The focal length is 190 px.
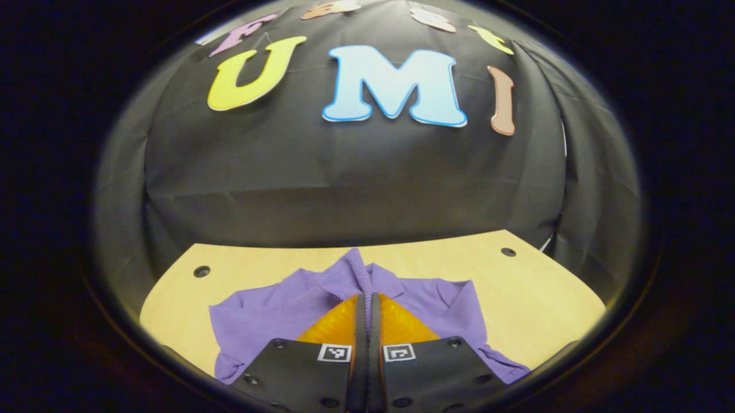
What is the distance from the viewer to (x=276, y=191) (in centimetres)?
45.0

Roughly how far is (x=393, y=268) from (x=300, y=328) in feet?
0.898

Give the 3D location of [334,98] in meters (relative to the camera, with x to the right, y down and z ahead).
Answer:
(-0.086, -0.325, 0.386)

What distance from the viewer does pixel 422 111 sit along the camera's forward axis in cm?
40.9

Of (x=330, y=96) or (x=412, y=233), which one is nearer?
(x=330, y=96)

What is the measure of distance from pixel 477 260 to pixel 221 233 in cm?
81.1

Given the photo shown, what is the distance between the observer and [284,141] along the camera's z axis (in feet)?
1.348

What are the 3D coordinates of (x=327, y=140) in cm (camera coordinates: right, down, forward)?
(-10.1, -19.7, 42.2)

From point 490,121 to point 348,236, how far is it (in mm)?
630

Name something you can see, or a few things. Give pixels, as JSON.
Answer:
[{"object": "raised purple sleeve", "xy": [359, 269]}]

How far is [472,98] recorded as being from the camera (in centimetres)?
40.1

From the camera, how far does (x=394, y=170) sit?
46.9cm

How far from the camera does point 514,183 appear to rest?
53.8cm

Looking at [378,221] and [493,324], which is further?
[378,221]

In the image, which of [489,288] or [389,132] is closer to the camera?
[489,288]

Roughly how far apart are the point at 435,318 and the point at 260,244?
0.528 meters

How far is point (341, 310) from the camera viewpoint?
0.111 meters

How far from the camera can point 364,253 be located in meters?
0.494
